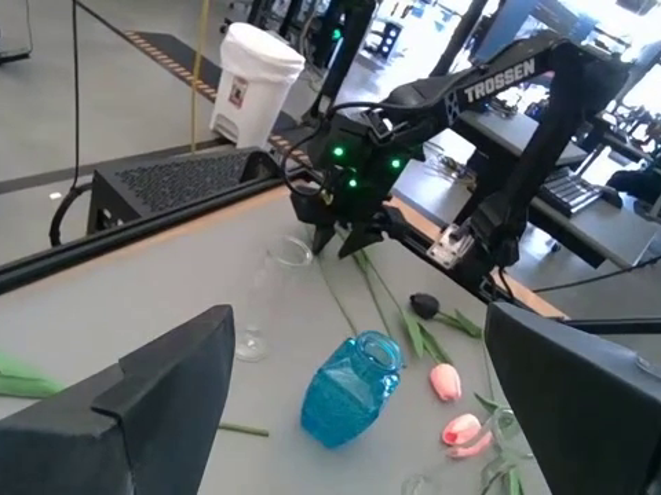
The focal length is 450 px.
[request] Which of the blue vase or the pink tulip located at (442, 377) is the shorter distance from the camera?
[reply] the blue vase
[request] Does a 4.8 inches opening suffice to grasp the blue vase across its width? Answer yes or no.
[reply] yes
